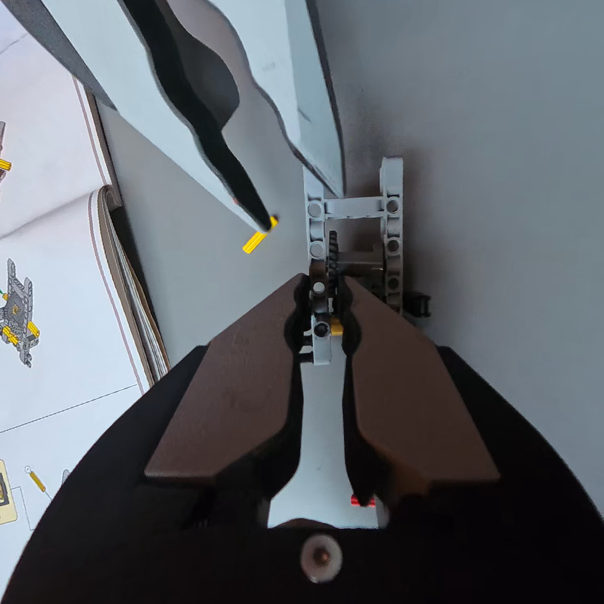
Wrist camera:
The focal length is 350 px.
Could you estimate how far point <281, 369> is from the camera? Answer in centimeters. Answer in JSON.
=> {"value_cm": 9}
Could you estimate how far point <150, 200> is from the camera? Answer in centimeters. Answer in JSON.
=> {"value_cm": 22}
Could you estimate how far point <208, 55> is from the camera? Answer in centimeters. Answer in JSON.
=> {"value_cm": 15}
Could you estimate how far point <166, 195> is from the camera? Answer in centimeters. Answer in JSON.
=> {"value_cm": 21}
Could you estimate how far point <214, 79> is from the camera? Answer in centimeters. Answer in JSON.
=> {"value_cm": 15}
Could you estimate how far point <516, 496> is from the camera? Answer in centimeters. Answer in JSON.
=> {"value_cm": 6}
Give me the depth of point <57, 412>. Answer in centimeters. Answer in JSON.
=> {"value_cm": 22}
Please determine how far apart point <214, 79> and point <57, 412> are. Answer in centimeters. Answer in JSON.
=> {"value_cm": 21}
